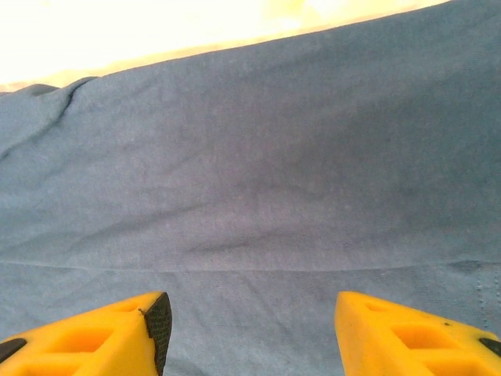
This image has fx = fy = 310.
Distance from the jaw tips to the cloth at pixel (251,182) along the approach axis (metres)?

0.07 metres

